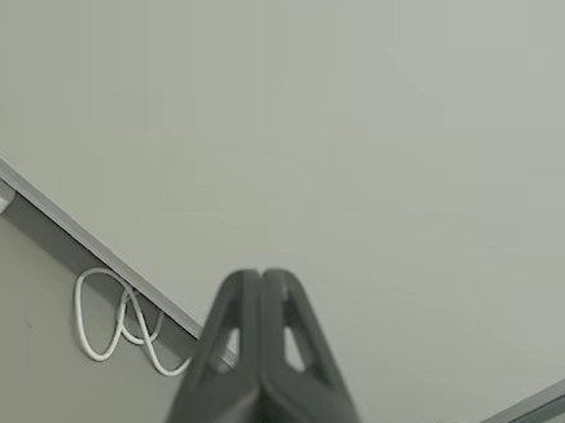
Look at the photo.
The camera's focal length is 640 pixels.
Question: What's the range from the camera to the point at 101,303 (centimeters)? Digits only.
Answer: 85.7

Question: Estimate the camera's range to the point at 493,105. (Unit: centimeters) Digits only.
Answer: 68.7

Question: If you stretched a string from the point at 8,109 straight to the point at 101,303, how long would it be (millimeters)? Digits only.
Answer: 283

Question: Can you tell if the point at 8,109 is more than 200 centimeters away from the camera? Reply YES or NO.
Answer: NO

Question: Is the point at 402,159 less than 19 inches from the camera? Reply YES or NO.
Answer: NO

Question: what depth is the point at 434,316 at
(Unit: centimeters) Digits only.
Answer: 82.0

